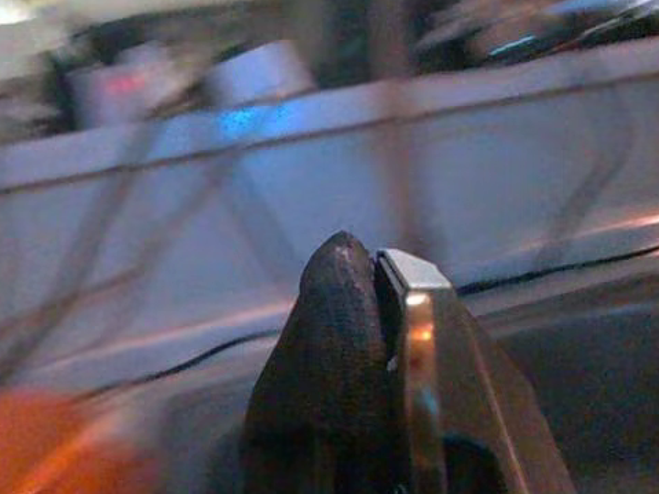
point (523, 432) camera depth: 2.6 inches
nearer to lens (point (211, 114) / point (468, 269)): point (211, 114)
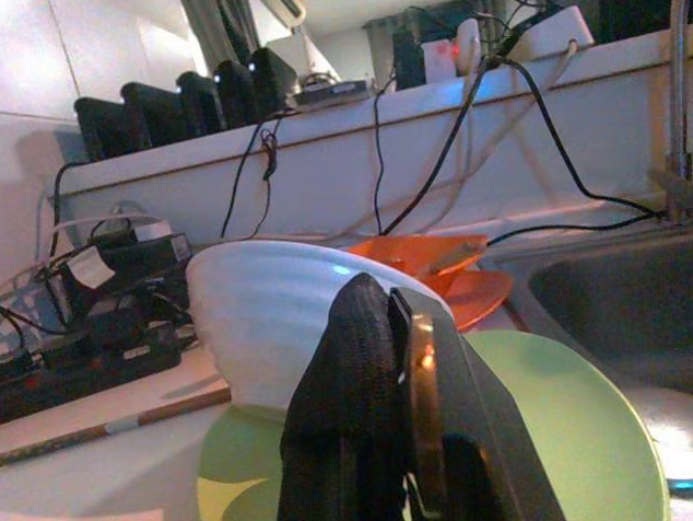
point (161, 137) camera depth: 28.0 inches
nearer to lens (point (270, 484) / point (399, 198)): point (270, 484)
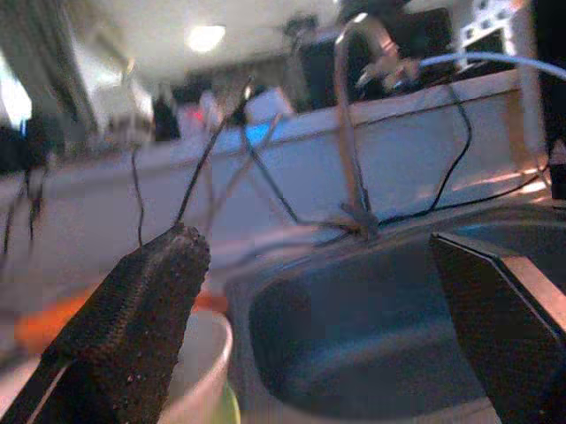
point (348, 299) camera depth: 22.8 inches
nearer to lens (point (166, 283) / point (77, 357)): point (77, 357)
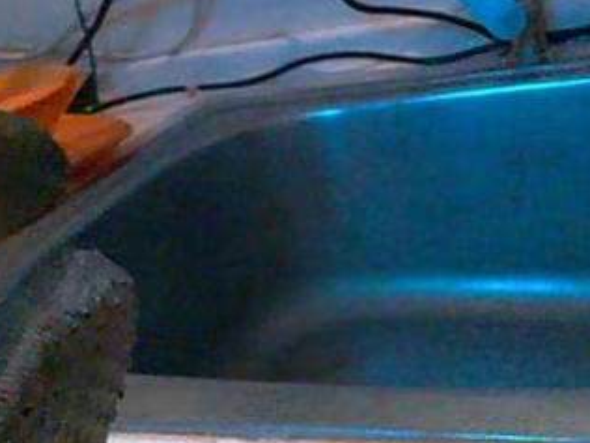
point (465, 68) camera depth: 22.5 inches
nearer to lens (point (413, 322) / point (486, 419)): point (486, 419)
